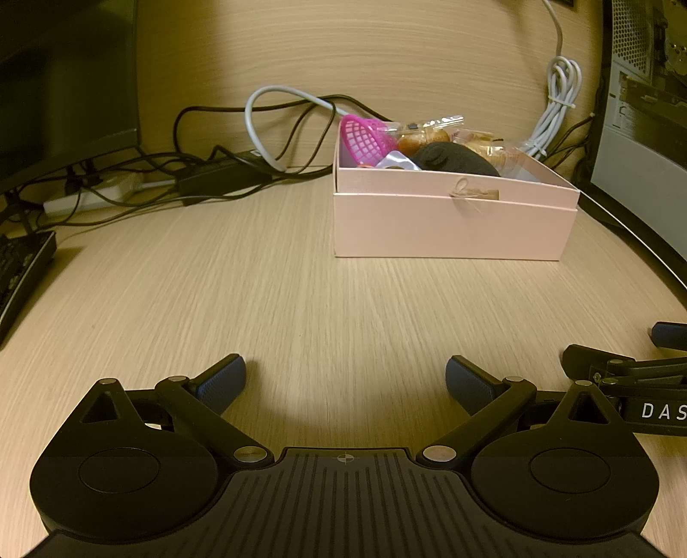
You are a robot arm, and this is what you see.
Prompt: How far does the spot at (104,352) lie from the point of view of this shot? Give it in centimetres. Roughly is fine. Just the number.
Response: 16

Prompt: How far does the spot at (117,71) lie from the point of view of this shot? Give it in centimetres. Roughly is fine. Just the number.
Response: 19

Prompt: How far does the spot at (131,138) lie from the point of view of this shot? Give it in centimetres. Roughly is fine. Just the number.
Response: 22

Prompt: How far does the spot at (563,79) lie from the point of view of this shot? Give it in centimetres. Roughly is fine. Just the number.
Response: 28

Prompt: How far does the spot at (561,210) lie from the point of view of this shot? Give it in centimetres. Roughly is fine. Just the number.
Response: 22

